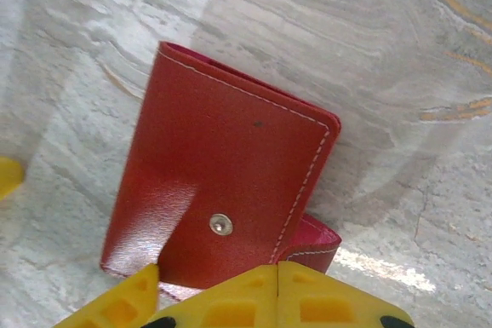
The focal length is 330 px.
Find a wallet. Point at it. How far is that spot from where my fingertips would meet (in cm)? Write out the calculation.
Where the fingertips would meet: pixel (277, 280), depth: about 9.3 cm
Wallet: pixel (230, 152), depth: about 11.4 cm
Forward = object depth - fingertip depth = 11.4 - 9.3 = 2.1 cm
Right of the fingertips: about -1.6 cm
Down from the fingertips: about -3.6 cm
Distance = sqrt(forward^2 + right^2 + down^2) = sqrt(2.1^2 + (-1.6)^2 + (-3.6)^2) = 4.5 cm
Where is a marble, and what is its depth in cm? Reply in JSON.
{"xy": [417, 43], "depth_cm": 11.3}
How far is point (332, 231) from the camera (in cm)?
13.2
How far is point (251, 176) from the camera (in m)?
0.115
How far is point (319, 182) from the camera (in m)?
0.130
